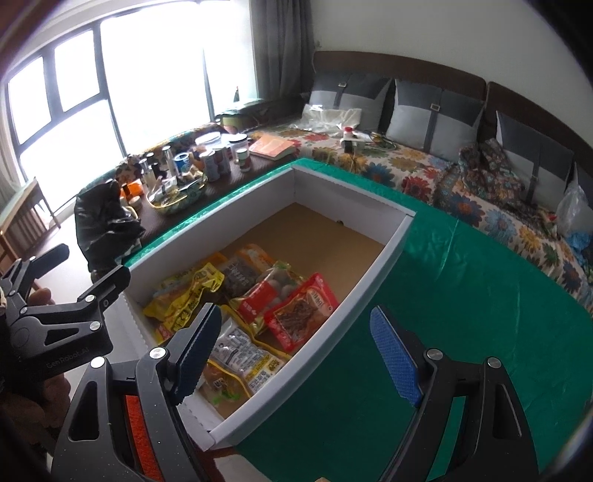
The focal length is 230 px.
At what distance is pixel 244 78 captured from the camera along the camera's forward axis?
151.1cm

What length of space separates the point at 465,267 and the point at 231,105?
1827mm

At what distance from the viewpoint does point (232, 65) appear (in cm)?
216.1

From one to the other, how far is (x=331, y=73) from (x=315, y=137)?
63.7cm

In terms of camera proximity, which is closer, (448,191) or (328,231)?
(328,231)

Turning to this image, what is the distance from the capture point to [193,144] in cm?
122.4

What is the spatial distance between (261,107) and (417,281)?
156.8 centimetres

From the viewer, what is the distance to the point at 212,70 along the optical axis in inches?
90.71

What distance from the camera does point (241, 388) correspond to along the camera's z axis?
277 mm

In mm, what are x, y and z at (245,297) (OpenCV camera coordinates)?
(-77, 82, 358)

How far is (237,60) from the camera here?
1440mm

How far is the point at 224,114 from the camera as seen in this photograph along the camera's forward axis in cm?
148.6

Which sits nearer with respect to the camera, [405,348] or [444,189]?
[405,348]

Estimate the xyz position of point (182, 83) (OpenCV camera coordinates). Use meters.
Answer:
(-1.476, -2.174, 2.225)

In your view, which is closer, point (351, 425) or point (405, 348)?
point (405, 348)

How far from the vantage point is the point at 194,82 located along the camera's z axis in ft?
7.578

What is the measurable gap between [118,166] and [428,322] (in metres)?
1.465

